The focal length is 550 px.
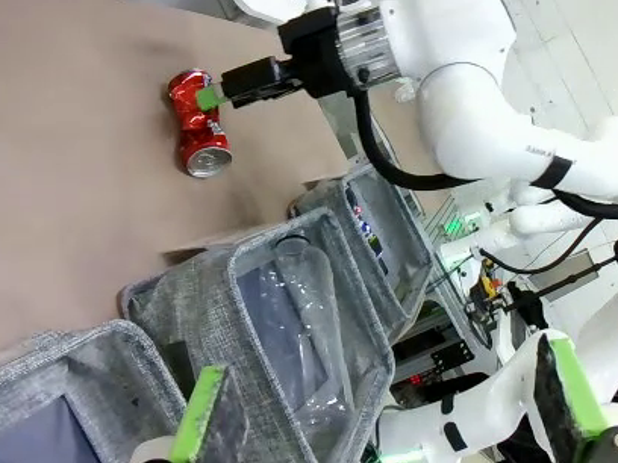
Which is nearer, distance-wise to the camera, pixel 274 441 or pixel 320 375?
pixel 274 441

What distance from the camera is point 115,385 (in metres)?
0.368

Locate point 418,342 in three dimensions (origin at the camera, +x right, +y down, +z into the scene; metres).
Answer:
(0.470, 0.486, 2.321)

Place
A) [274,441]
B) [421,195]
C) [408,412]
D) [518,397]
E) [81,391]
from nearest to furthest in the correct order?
[81,391] < [274,441] < [518,397] < [408,412] < [421,195]

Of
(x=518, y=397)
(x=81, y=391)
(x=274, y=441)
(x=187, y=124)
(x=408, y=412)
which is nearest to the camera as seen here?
(x=81, y=391)

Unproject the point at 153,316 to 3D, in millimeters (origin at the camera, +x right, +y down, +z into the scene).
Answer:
(-125, 68, 426)

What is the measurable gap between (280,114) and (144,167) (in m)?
0.401

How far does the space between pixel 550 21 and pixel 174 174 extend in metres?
2.965

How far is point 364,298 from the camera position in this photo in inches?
25.92

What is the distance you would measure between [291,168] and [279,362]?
35.5 cm

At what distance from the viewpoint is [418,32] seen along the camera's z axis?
0.530 meters

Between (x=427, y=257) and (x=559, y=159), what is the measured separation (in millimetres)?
512

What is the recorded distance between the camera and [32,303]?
367mm

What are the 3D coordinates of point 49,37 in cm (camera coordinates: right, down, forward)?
(-26.5, -19.1, 48.8)

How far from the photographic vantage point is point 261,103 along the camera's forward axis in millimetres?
856

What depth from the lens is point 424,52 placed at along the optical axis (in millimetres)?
535

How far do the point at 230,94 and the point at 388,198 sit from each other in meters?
0.489

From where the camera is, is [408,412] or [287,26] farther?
[408,412]

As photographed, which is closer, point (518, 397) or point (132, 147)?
point (132, 147)

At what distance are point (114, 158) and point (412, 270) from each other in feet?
2.089

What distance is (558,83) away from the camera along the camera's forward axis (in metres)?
2.915

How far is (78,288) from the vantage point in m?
0.410

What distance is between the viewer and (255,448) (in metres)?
0.405
